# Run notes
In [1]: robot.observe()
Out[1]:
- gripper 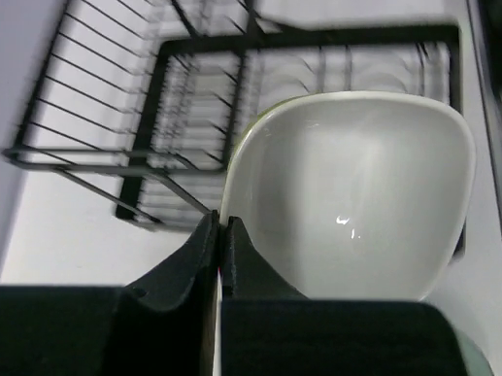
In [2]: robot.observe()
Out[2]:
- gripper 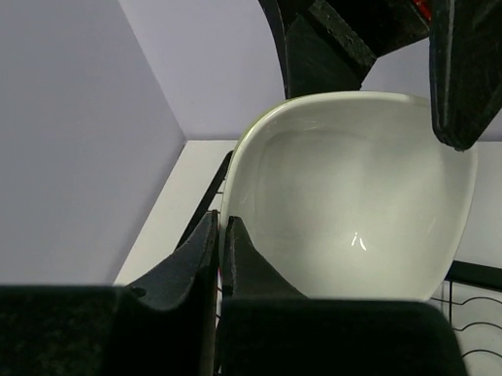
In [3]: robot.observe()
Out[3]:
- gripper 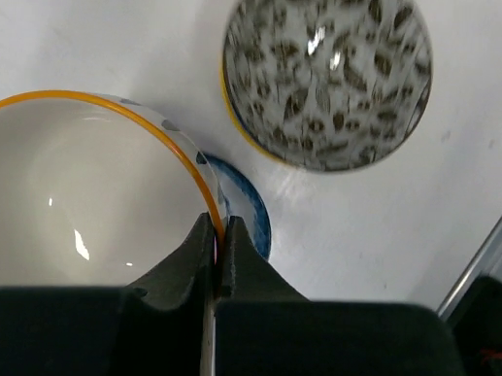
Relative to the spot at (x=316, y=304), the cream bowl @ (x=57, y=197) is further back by thirteen centimetres.
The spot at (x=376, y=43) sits twenty-three centimetres from the camera.
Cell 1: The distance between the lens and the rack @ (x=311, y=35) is fifty-one centimetres.
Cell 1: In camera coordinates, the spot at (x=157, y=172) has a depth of twenty-eight centimetres.
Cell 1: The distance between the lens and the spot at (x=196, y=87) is fifty-nine centimetres.
